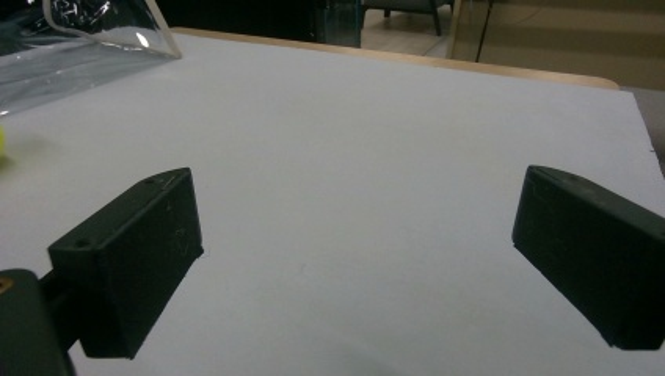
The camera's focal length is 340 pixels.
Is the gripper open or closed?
The gripper is open.
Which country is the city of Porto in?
Portugal
Distance of the spot at (465, 39) from the lens?
142.6 centimeters
Camera-to-spot at (196, 359) range?
14.2 centimeters
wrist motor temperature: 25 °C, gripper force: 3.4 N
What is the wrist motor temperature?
25 °C
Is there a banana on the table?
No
What depth does the camera see the bag @ (77, 47) at?
39.2 centimeters
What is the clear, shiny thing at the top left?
A clear plastic bag
Distance from the spot at (465, 39) to the bag @ (77, 47)?
141.8 centimeters
